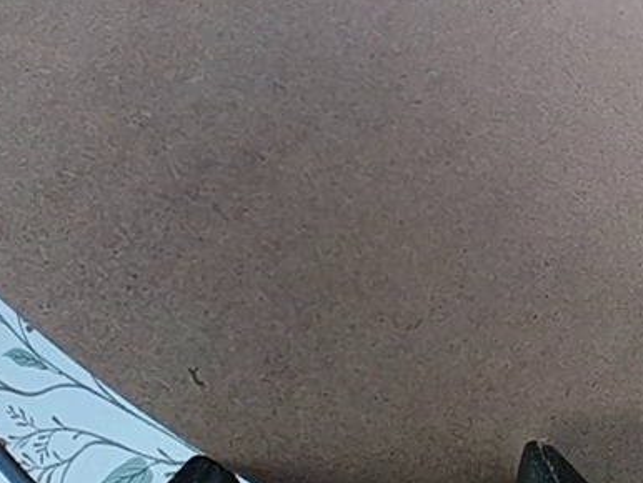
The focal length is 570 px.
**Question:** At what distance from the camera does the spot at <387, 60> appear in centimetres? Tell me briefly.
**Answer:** About 13.4 cm from the camera.

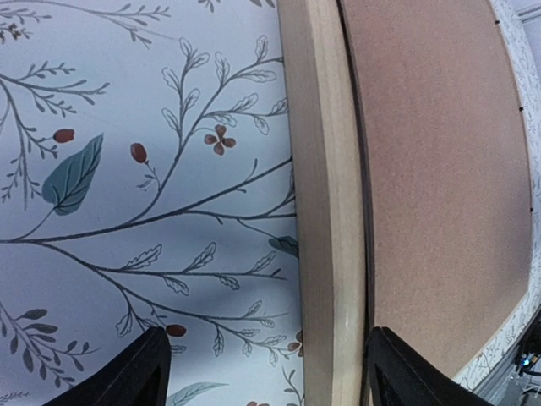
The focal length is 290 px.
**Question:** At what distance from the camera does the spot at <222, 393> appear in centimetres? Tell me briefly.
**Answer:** About 11.1 cm from the camera.

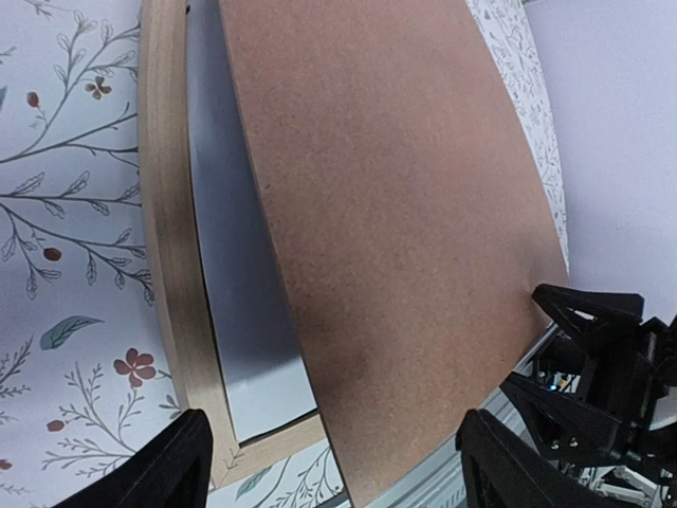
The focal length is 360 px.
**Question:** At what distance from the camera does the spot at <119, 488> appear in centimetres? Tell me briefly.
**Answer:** About 5.2 cm from the camera.

